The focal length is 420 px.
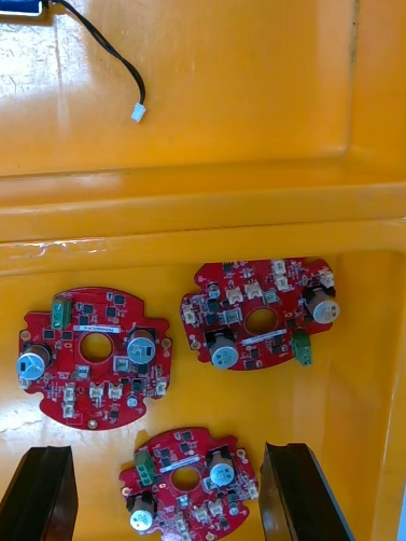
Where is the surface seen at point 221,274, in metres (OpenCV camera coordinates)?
(0.010, 0.002, 0.240)

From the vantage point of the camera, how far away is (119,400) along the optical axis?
0.848ft

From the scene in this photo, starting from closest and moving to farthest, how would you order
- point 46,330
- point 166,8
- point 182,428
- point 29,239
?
1. point 29,239
2. point 166,8
3. point 46,330
4. point 182,428

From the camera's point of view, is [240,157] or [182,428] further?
[182,428]

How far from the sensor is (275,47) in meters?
0.22

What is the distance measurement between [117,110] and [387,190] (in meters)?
0.14

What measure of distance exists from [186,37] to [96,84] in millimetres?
52

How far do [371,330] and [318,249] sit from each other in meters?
0.07

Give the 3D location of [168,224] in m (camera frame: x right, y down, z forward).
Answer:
(-0.015, -0.019, 0.175)

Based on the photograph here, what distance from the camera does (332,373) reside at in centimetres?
28.1

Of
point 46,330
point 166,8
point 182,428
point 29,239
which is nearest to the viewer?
point 29,239

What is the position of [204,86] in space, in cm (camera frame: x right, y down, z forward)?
(0.0, -9.6, 21.8)

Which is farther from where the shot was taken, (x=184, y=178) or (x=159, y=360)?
(x=159, y=360)

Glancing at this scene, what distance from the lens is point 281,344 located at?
27.0 centimetres

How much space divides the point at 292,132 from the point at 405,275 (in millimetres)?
95

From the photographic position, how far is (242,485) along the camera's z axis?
0.30 m

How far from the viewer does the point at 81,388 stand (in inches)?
10.02

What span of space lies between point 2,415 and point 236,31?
268 millimetres

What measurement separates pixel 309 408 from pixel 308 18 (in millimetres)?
237

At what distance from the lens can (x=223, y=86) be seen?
0.22m

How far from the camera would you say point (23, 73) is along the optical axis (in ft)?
0.67

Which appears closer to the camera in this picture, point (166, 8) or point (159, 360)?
point (166, 8)

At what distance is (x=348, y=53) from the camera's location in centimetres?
22.2
